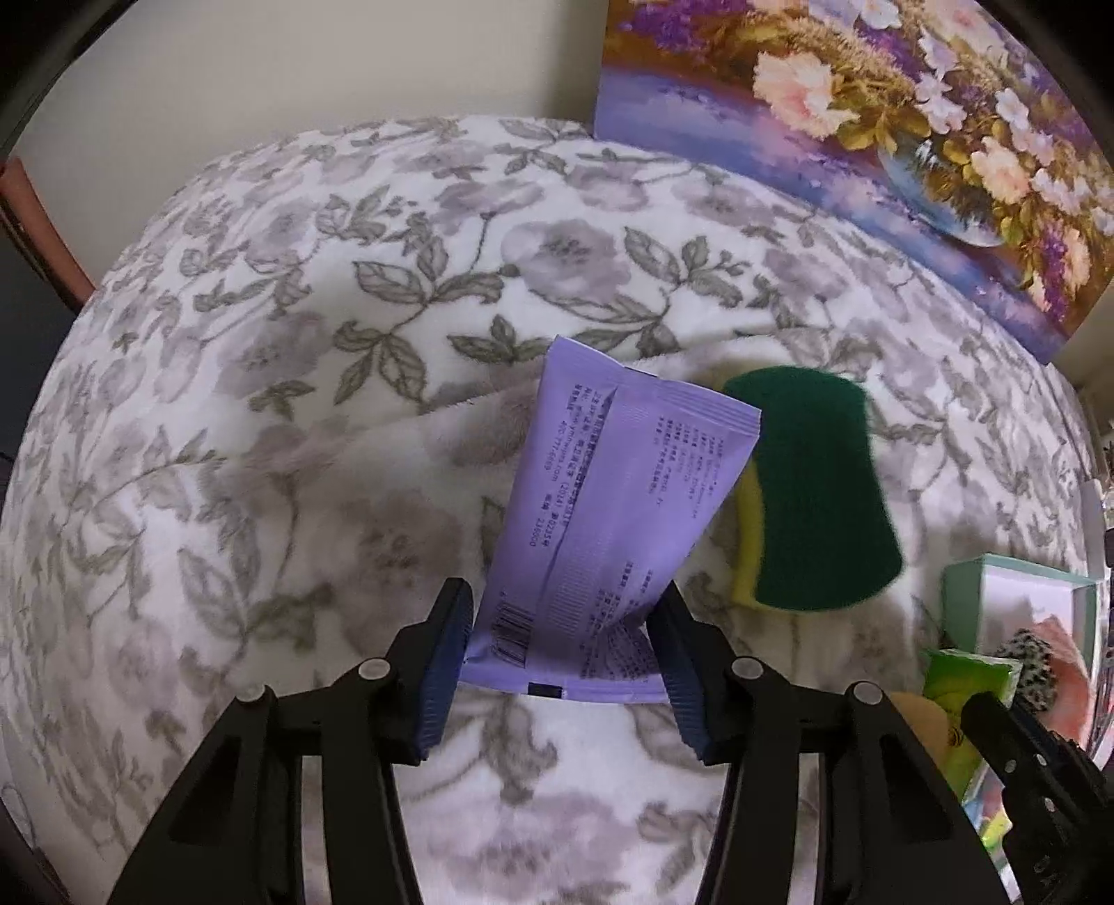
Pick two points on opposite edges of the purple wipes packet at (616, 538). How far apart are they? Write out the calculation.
Physical span ≈ 4.5 cm
Opposite edges: (506, 508), (685, 558)
Span in the image = sqrt((685 - 506)^2 + (558 - 508)^2) = 186 px
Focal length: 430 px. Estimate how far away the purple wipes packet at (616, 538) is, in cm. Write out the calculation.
Depth = focal length * physical span / span in the image = 430 * 4.5 / 186 = 10.4 cm
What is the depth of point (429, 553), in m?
0.155
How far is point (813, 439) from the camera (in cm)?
14.5
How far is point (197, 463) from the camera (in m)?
0.151
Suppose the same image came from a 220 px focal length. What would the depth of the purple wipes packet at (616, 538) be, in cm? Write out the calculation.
Depth = focal length * physical span / span in the image = 220 * 4.5 / 186 = 5.3 cm
